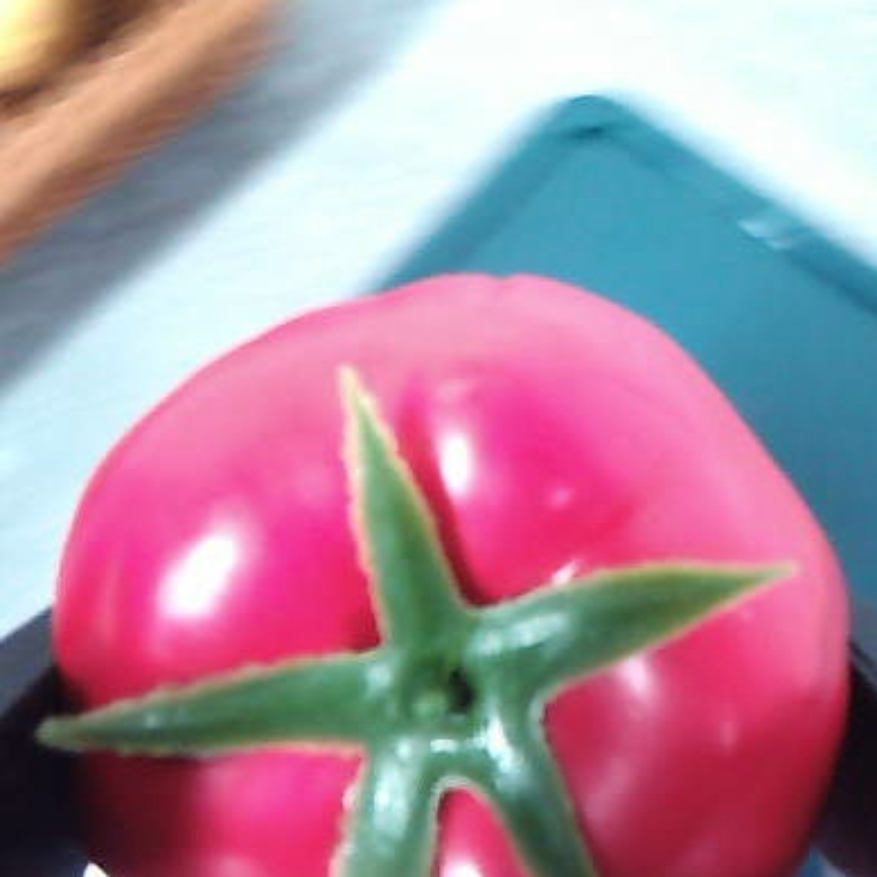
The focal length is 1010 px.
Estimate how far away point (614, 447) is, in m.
0.08
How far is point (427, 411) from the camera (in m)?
0.08
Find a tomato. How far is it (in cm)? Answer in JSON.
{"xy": [582, 467], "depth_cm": 8.0}
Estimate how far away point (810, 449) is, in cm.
27.7
